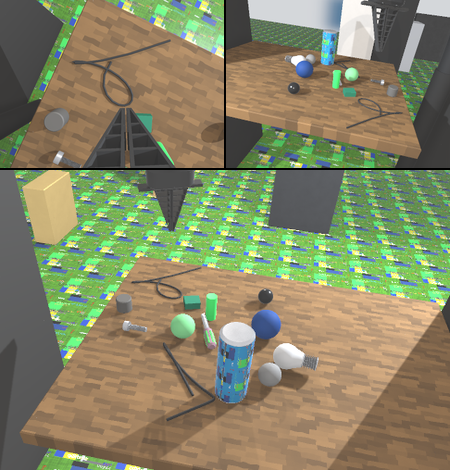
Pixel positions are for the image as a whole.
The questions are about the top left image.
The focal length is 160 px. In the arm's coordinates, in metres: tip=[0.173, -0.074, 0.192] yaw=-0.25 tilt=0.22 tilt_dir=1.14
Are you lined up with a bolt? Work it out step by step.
Bolt: pixel (65, 160)
Spot straight below the gripper: (121, 90)
Offset right in the picture ≈ -0.096 m
Offset up in the picture ≈ -0.109 m
Picture right, in the arm's axes = (cos(yaw), sin(yaw)) = (cos(-0.25), sin(-0.25)) = (0.969, -0.247)
Picture up, in the arm's axes = (-sin(yaw), cos(yaw)) = (0.247, 0.969)
Move = offset right * picture right + offset up * picture up = -0.096 * (0.969, -0.247) + (-0.109) * (0.247, 0.969) = (-0.120, -0.082) m
New position = tip + move = (0.173, -0.074) + (-0.120, -0.082) = (0.053, -0.156) m
Distance to move = sqrt((-0.120)^2 + (-0.082)^2) = 0.145 m
Lined up (within 0.02 m)? 0.145 >= 0.02, so no
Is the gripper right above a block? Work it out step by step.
Block: pixel (146, 120)
Spot straight below the gripper: (121, 90)
Offset right in the picture ≈ 0.040 m
Offset up in the picture ≈ -0.050 m
Picture right, in the arm's axes = (cos(yaw), sin(yaw)) = (cos(-0.25), sin(-0.25)) = (0.969, -0.247)
Picture up, in the arm's axes = (-sin(yaw), cos(yaw)) = (0.247, 0.969)
Move = offset right * picture right + offset up * picture up = 0.040 * (0.969, -0.247) + (-0.050) * (0.247, 0.969) = (0.026, -0.058) m
New position = tip + move = (0.173, -0.074) + (0.026, -0.058) = (0.199, -0.132) m
Distance to move = sqrt(0.026^2 + (-0.058)^2) = 0.064 m
Lined up (within 0.02 m)? 0.064 >= 0.02, so no
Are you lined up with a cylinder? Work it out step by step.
Cylinder: pixel (56, 119)
Spot straight below the gripper: (121, 90)
Offset right in the picture ≈ -0.101 m
Offset up in the picture ≈ -0.037 m
Picture right, in the arm's axes = (cos(yaw), sin(yaw)) = (cos(-0.25), sin(-0.25)) = (0.969, -0.247)
Picture up, in the arm's axes = (-sin(yaw), cos(yaw)) = (0.247, 0.969)
Move = offset right * picture right + offset up * picture up = -0.101 * (0.969, -0.247) + (-0.037) * (0.247, 0.969) = (-0.107, -0.011) m
New position = tip + move = (0.173, -0.074) + (-0.107, -0.011) = (0.066, -0.085) m
Distance to move = sqrt((-0.107)^2 + (-0.011)^2) = 0.108 m
Lined up (within 0.02 m)? 0.108 >= 0.02, so no
